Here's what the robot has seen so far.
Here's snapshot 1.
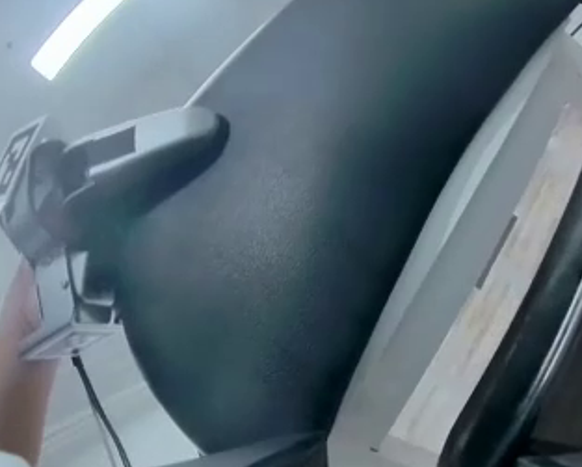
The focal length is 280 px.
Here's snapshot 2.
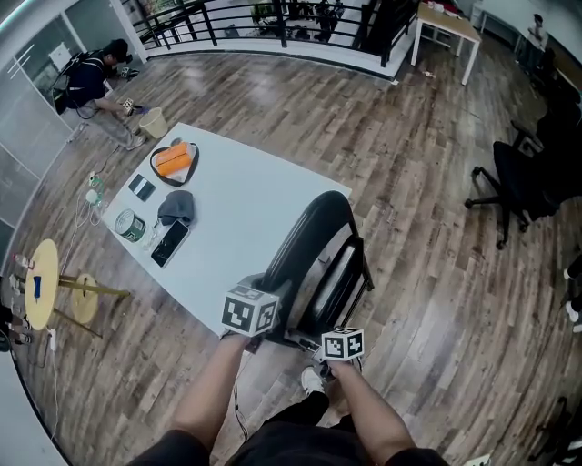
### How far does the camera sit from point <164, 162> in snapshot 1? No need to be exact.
17cm.

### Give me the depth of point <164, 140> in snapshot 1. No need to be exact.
16cm.

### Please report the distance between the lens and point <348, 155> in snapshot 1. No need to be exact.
19cm.

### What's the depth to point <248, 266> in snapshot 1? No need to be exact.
18cm.

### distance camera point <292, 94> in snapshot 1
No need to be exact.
19cm.

